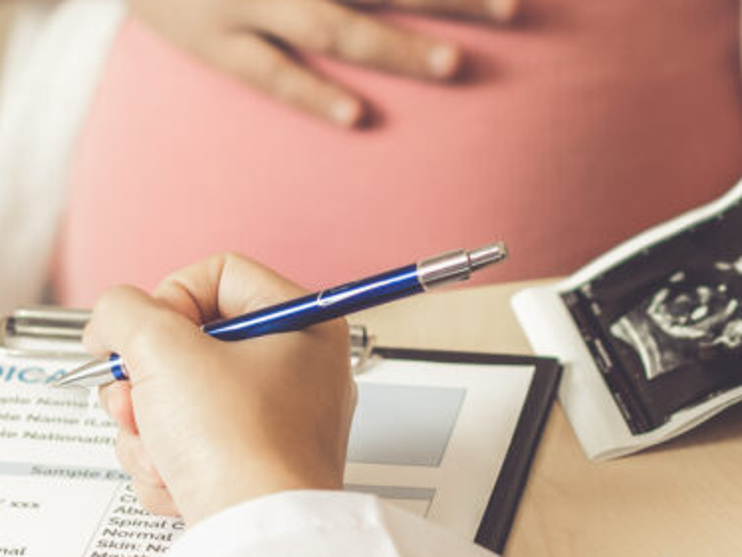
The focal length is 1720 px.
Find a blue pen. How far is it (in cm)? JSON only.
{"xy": [318, 308], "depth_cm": 48.4}
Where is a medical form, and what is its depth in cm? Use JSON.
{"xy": [56, 496], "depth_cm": 50.0}
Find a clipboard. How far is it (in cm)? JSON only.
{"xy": [64, 349], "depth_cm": 55.1}
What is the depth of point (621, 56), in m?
0.722
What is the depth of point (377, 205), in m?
0.699
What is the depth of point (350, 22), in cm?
70.0
